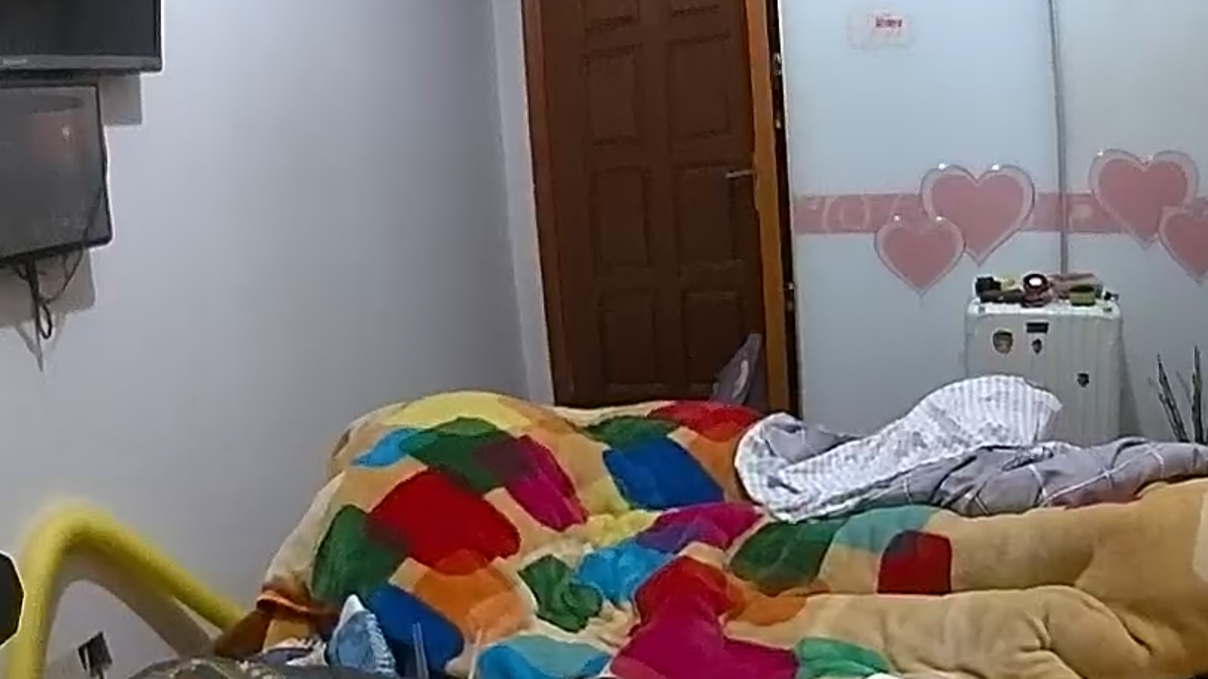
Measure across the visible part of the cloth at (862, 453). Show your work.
Physical size ~ 44.6 cm
Edge pixels: (740, 476), (1053, 418)
Size in the image = sqrt((1053 - 740)**2 + (476 - 418)**2) = 318 px
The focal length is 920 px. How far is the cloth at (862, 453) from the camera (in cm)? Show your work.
Depth = focal length * physical size / size in the image = 920 * 44.6 / 318 = 129.0 cm
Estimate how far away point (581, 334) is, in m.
3.121
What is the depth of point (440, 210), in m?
2.578
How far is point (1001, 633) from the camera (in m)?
0.787
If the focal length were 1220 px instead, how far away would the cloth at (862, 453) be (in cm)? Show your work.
Depth = focal length * physical size / size in the image = 1220 * 44.6 / 318 = 171.1 cm
